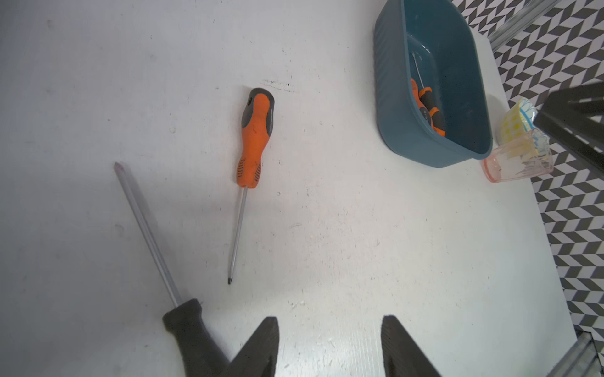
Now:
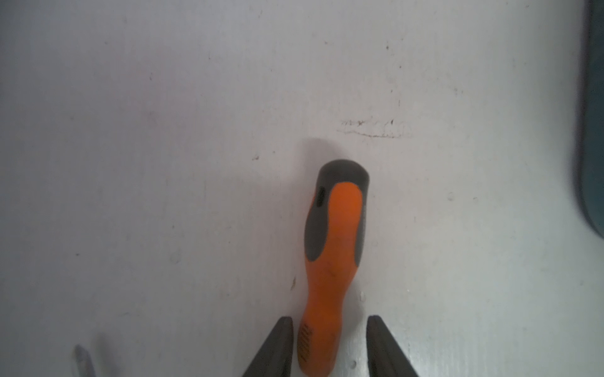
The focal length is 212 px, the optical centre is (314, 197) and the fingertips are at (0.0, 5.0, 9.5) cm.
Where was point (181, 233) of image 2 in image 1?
[175, 118]
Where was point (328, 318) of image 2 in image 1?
[253, 153]
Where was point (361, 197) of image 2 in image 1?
[269, 103]
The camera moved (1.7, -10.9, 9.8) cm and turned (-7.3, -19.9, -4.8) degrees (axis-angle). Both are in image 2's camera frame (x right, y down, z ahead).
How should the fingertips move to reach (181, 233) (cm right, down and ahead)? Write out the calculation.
Same point in image 1: (175, 118)
Lens distortion: small
Corrected for the turn = (175, 118) rotated by (7.3, 19.9, 4.8) degrees = (266, 92)
Shift in y = 92 - 233 = -141 px
Pixels from centre = 92 - 197 = -105 px
Depth = (focal length · move down - pixels from centre · move ahead) / shift = (212 · (-10.9) - (-105) · 9.8) / (-141) = (-2310.8 - (-1029)) / (-141) = -1281.8 / (-141) = 9.1 cm
Right of the camera = (x - centre x) · depth / focal length = (181 - 314) · 9.1 / 212 = -5.7 cm
Down from the camera = (y - centre y) · depth / focal length = (233 - 197) · 9.1 / 212 = 1.5 cm
Offset = (right, down, depth) - fingertips = (-5.7, 1.5, 9.1) - (0.0, 5.0, 9.5) = (-5.7, -3.5, -0.4) cm
Between the fingers? no
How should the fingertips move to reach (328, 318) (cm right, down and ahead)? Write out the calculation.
Same point in image 1: (253, 153)
Lens distortion: small, but non-square pixels can throw off triangulation
Depth ≈ 8.1 cm
Right of the camera ≈ 0.5 cm
Down from the camera ≈ 4.3 cm
Offset = (right, down, depth) - fingertips = (0.5, 4.3, 8.1) - (0.0, 5.0, 9.5) = (0.5, -0.7, -1.4) cm
Between the fingers? maybe
